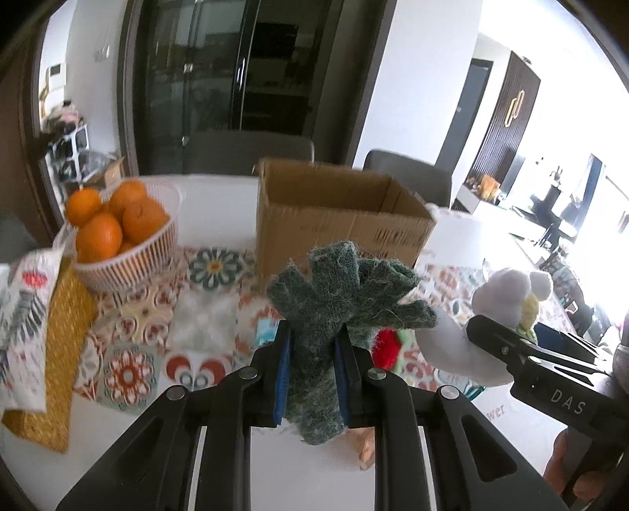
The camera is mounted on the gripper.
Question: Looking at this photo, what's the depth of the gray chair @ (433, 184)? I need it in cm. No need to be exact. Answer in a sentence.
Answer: That's 74 cm.

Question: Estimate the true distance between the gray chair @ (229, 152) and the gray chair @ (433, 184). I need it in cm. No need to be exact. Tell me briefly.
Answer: 67 cm or so.

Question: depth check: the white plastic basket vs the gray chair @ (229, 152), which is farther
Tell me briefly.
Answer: Probably the gray chair.

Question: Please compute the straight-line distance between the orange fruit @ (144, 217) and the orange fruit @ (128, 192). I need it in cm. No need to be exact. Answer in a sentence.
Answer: The distance is about 8 cm.

